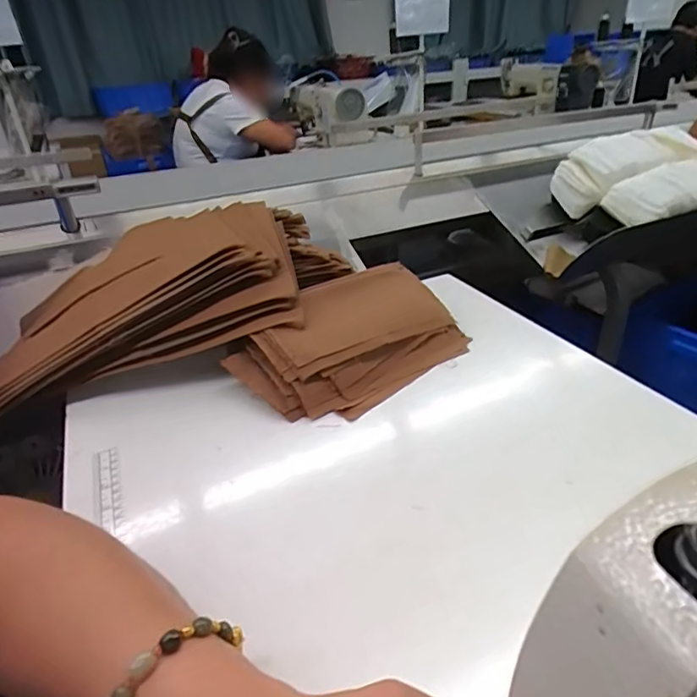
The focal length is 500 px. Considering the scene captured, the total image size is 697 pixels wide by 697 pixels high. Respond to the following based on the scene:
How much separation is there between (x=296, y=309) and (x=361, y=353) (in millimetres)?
87

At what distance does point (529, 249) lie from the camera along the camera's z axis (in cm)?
102.0

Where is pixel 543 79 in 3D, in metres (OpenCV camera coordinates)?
(0.914, -1.263, 2.335)

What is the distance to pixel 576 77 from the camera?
7.286 feet

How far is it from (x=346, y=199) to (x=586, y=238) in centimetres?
52.0

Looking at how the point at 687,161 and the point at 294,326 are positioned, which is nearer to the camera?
the point at 294,326

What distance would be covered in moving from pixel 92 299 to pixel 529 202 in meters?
0.95

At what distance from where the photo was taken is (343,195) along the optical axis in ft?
3.40

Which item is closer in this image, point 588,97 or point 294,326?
point 294,326

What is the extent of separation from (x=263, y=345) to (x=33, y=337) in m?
0.26

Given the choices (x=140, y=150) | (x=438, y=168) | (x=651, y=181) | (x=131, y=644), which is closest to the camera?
(x=131, y=644)

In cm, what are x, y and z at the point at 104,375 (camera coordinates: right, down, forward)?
(-25.8, 2.8, 52.7)

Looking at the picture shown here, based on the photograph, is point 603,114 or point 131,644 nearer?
point 131,644

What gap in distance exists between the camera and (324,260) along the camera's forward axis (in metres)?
0.64

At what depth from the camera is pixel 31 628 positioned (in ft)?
0.83

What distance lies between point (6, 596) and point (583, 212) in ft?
3.58

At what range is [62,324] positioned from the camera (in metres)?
0.56

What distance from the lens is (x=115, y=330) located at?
0.52 metres

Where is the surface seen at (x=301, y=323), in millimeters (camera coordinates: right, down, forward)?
(-50, -27, 531)

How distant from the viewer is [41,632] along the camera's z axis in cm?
25.2

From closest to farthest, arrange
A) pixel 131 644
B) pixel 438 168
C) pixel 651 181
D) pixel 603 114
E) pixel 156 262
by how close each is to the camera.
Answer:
pixel 131 644 < pixel 156 262 < pixel 651 181 < pixel 438 168 < pixel 603 114

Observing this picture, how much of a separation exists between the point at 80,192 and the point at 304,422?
2.100ft

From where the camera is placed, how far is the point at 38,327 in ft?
1.88
